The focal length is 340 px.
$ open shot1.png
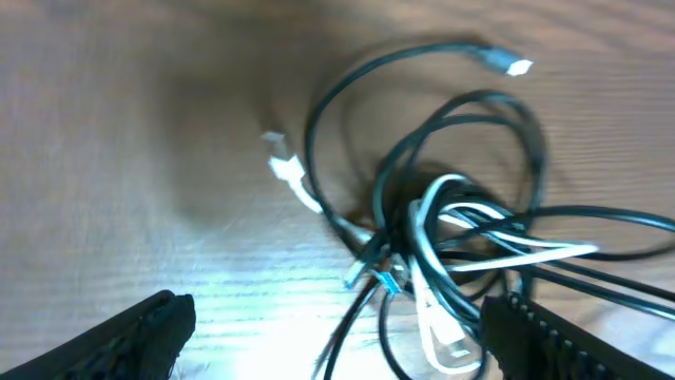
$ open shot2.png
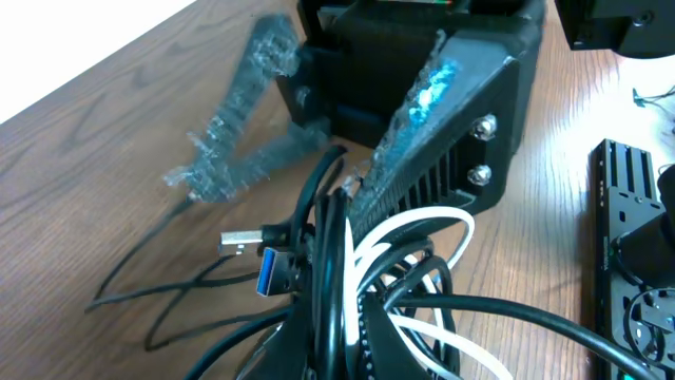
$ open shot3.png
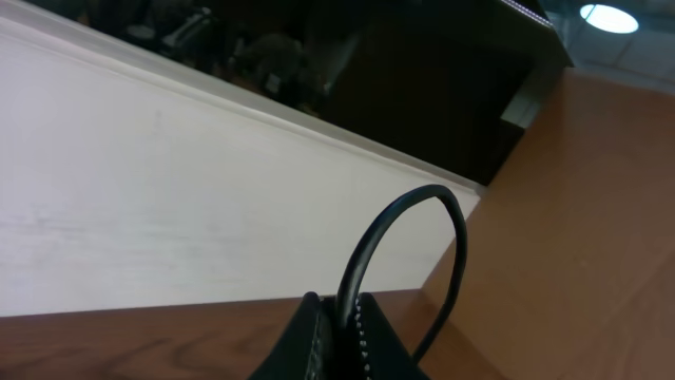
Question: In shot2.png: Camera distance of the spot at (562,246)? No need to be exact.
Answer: Around 395 mm.

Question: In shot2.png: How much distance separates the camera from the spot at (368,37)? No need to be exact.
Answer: I'd say 128 mm.

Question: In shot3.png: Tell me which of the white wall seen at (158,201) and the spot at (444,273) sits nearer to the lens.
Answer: The white wall seen at (158,201) is nearer.

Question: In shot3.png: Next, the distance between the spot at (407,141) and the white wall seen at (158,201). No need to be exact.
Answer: Looks like 568 mm.

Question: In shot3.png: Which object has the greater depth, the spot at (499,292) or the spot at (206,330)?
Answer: It's the spot at (499,292).

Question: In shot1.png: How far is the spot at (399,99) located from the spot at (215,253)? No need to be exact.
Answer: approx 136 mm

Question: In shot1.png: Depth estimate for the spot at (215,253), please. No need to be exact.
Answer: 184 mm from the camera.

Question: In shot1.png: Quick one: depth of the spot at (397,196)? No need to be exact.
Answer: It's about 206 mm away.

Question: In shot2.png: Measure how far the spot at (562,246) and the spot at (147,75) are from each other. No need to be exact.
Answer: Around 615 mm.

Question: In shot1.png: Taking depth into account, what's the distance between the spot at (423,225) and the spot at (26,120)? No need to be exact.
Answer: Looks like 194 mm.

